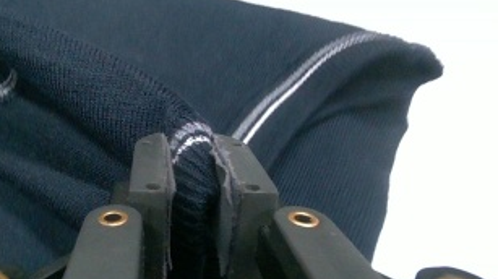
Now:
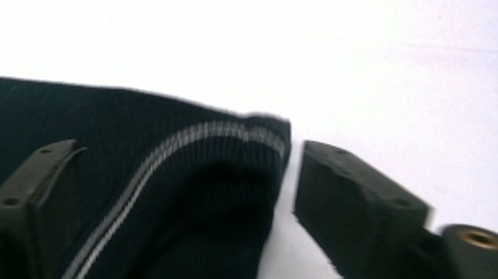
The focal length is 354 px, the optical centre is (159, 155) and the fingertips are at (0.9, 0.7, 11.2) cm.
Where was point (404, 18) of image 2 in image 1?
out of view
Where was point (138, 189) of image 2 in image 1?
[311, 70]
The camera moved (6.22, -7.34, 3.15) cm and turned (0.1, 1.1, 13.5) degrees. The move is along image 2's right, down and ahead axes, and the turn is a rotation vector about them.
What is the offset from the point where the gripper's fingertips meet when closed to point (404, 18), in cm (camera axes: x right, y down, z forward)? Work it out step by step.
Same point in image 1: out of view, so can't triangulate
Estimated depth: about 21.6 cm
Right of the camera: about 15.1 cm
Down from the camera: about -8.4 cm
Offset = (right, down, depth) - fingertips = (15.1, -8.4, 21.6) - (0.9, 0.7, 11.2) = (14.2, -9.1, 10.4) cm
Between the fingers? no
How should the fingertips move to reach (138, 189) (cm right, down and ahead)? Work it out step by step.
Same point in image 1: (311, 70)
Lens distortion: small
Corrected for the turn = (311, 70) rotated by (-0.1, -1.1, -13.5) degrees = (279, 39)
Parallax in y = 39 - 189 = -150 px
Pixels from centre = 39 - 155 = -116 px
Depth = (focal length * move down - pixels from centre * move ahead) / parallax = (354 * (-7.34) - (-116) * 3.15) / (-150) = (-2598.36 - (-365.4)) / (-150) = -2232.96 / (-150) = 14.9 cm
Right of the camera = (x - centre x) * depth / focal length = (138 - 159) * 14.9 / 354 = -0.9 cm
Down from the camera = (y - centre y) * depth / focal length = (189 - 155) * 14.9 / 354 = 1.4 cm
Offset = (right, down, depth) - fingertips = (-0.9, 1.4, 14.9) - (0.9, 0.7, 11.2) = (-1.8, 0.7, 3.7) cm
Between the fingers? no
